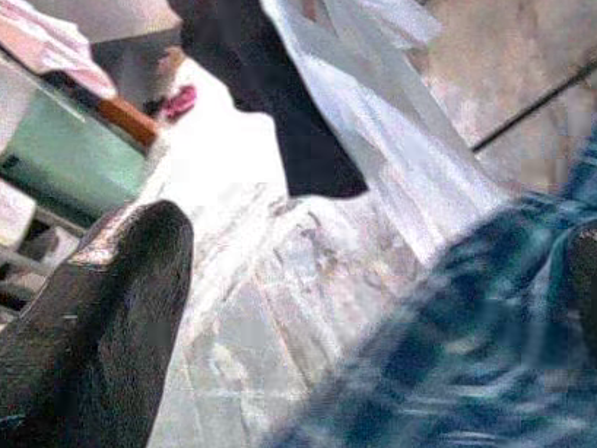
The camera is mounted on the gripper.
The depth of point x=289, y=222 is 1.610 metres.
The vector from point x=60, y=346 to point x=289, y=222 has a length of 1.546 metres.
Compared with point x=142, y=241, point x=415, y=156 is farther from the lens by 0.467 metres.
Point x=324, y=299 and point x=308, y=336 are 0.089 metres apart.
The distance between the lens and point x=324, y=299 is 1.356 metres.
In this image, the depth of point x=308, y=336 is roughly 1.337 metres.
